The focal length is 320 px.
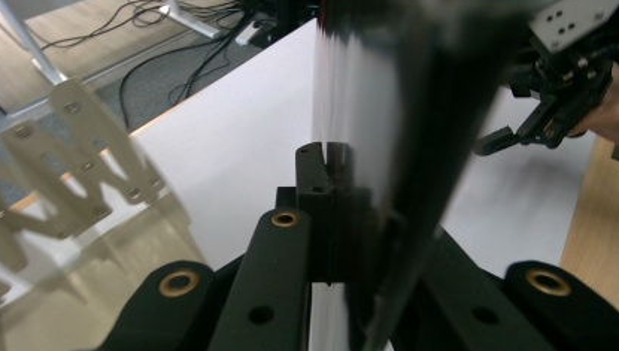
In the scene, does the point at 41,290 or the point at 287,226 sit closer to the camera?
the point at 287,226

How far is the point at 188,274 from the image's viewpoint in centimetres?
6.4

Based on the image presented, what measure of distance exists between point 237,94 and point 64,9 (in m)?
2.364

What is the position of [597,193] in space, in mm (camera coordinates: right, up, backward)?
(364, -23, -407)

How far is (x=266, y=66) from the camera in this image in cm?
53.9

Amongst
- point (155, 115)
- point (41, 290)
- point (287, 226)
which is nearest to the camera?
point (287, 226)

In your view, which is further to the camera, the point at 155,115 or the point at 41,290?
the point at 155,115

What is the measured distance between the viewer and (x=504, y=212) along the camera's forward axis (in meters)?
0.371

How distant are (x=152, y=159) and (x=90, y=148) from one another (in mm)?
129

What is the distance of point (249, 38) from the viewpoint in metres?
1.831

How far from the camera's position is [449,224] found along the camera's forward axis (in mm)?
359

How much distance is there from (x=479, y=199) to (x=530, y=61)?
15.6 centimetres

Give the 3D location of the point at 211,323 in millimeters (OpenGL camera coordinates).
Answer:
(-19, -28, -61)

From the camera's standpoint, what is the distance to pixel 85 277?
31.8cm

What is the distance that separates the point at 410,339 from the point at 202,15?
7.651 feet

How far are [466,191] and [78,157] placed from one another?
407 millimetres

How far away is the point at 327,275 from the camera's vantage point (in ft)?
0.288

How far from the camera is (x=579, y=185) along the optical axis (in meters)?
0.400

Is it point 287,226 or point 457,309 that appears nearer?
point 457,309

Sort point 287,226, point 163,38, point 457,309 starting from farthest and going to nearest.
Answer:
point 163,38, point 287,226, point 457,309

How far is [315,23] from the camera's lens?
625mm

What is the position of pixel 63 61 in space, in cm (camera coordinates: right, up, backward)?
(-133.1, 61.3, -173.2)

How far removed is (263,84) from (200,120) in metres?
0.116
